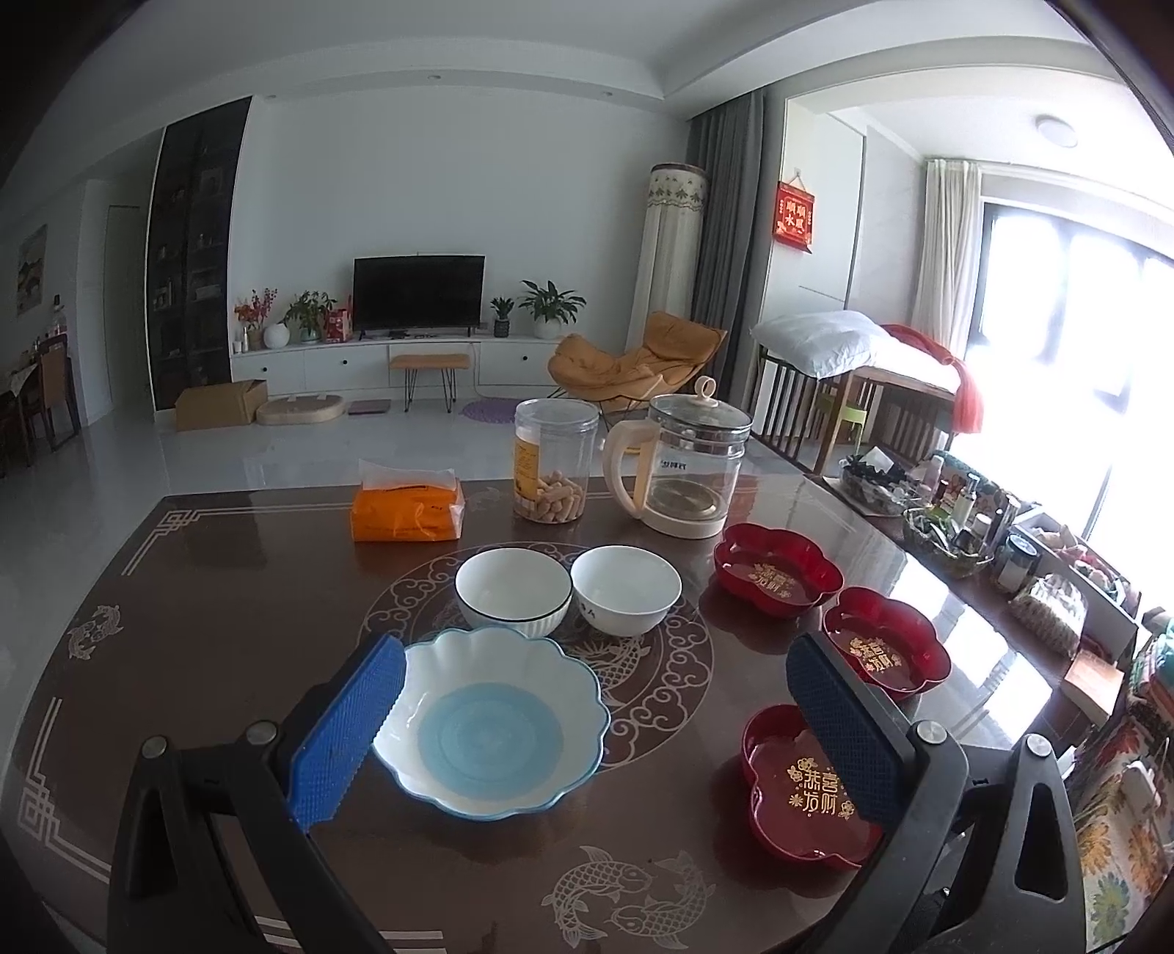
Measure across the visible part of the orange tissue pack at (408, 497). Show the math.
Physical size: about 9.0 cm
Edge pixels: (404, 541), (411, 471)
Size in the image = sqrt((411 - 404)^2 + (541 - 471)^2) = 70 px
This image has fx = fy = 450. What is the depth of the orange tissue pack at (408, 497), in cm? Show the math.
Distance = focal length * physical size / size in the image = 450 * 9.0 / 70 = 57.9 cm
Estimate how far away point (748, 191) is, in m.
2.121
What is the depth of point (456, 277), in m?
2.563
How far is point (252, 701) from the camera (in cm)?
29.6
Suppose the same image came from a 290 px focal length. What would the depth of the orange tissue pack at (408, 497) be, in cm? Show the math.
Distance = focal length * physical size / size in the image = 290 * 9.0 / 70 = 37.3 cm
